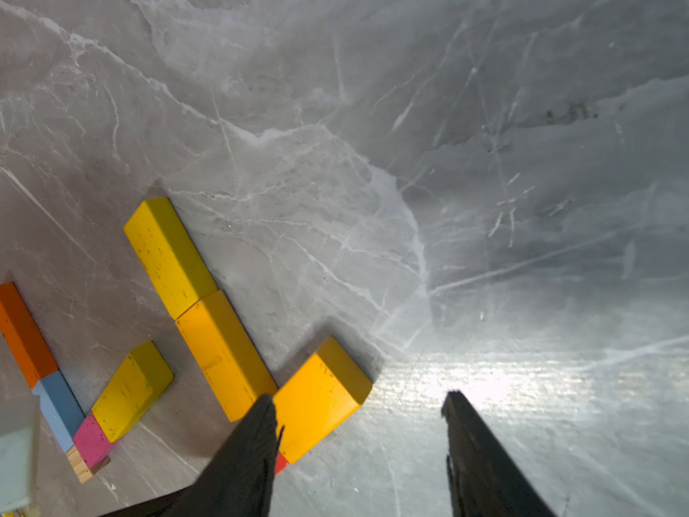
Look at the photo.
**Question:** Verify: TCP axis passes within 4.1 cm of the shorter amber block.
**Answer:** No.

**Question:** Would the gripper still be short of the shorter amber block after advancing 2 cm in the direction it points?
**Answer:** Yes.

